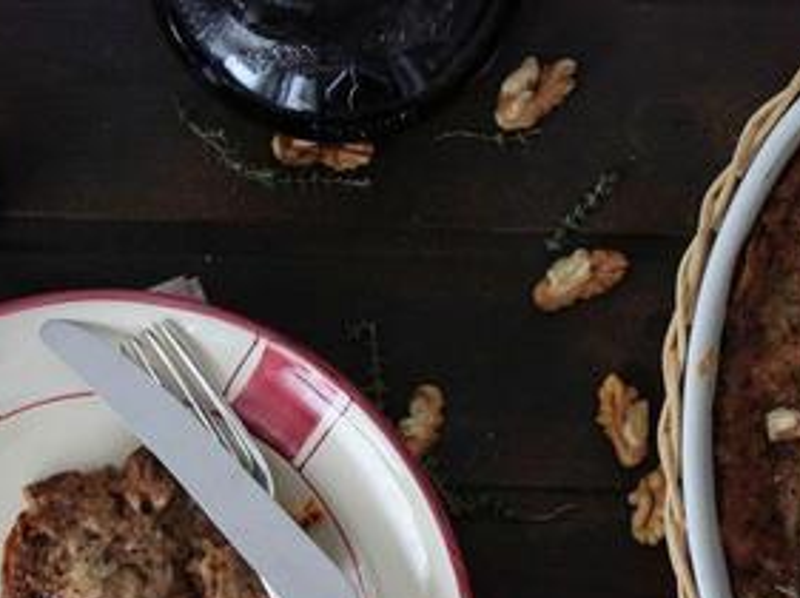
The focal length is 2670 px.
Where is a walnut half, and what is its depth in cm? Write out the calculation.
Pixel: (320, 152)
Opposite edges: (271, 149), (371, 158)
Size in pixels = √((371 - 271)² + (158 - 149)²) = 100 px
True size ≈ 3.6 cm
Distance = focal length · true size / size in pixels = 2670 · 3.6 / 100 = 96.1 cm
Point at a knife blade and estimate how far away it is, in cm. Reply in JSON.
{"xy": [214, 482], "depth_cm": 90.1}
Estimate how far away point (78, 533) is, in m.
0.92
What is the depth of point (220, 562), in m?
0.92
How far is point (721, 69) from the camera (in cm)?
96.8
